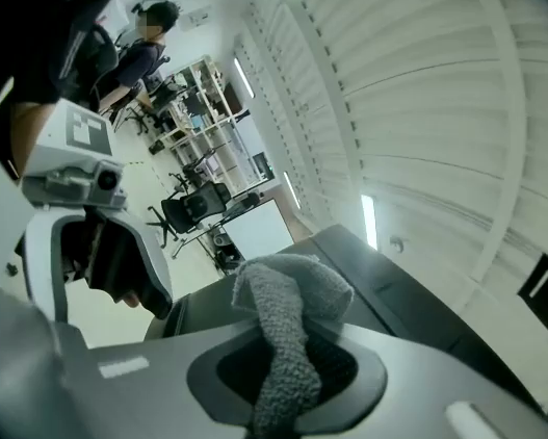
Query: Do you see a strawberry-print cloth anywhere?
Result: nope
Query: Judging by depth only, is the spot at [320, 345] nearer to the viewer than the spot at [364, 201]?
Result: yep
